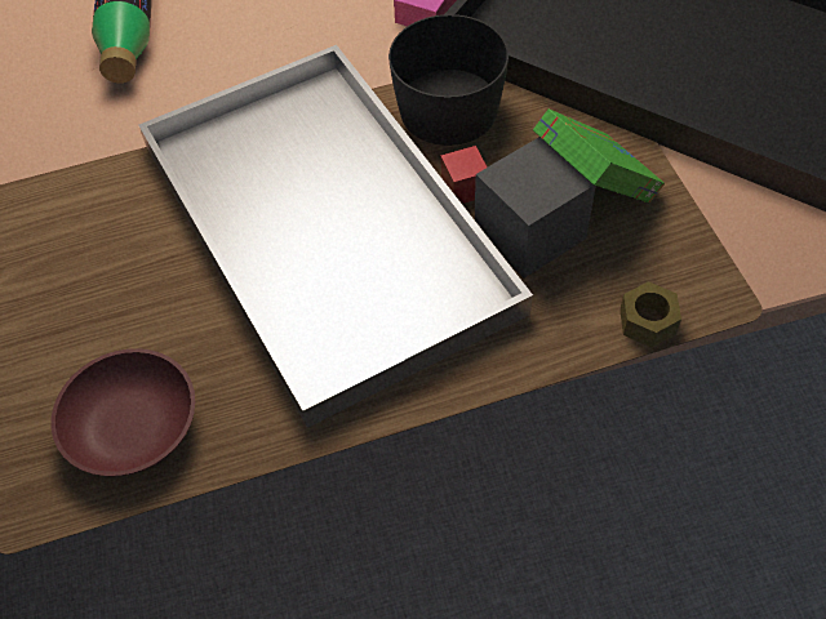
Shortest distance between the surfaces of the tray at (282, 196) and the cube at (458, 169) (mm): 5
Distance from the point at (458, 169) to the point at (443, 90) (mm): 113
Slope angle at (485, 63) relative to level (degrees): 83
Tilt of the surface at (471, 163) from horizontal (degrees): 0
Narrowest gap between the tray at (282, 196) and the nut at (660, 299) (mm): 66
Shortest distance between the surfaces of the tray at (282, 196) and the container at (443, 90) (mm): 11
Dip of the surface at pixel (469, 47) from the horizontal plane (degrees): 84
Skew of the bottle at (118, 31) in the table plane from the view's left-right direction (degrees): 84
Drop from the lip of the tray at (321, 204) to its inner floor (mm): 20
